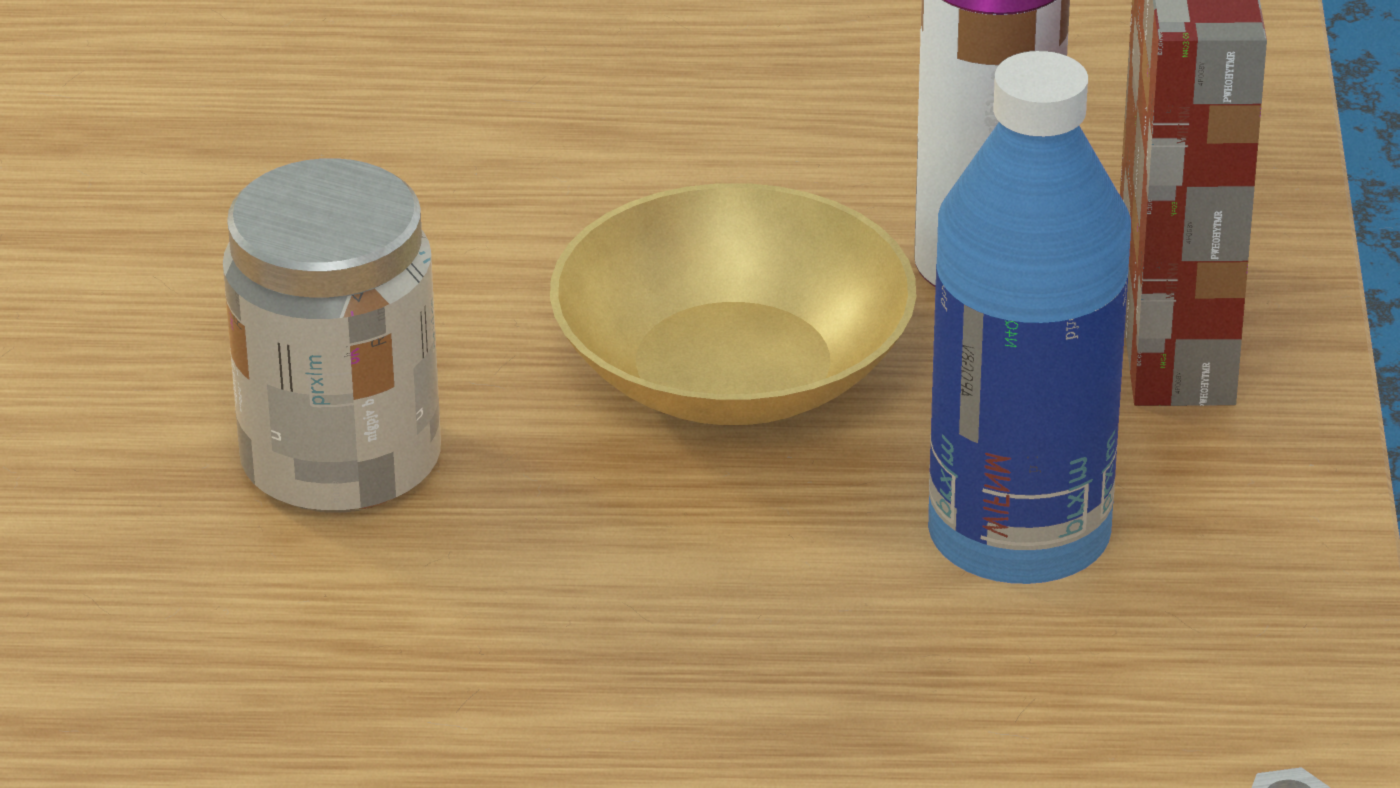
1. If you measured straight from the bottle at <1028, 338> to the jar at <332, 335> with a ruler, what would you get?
It comes to 0.24 m.
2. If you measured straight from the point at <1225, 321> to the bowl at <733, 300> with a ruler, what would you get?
It comes to 0.19 m.
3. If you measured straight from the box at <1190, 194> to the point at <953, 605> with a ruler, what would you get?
It comes to 0.17 m.
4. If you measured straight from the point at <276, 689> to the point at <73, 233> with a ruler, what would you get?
It comes to 0.28 m.
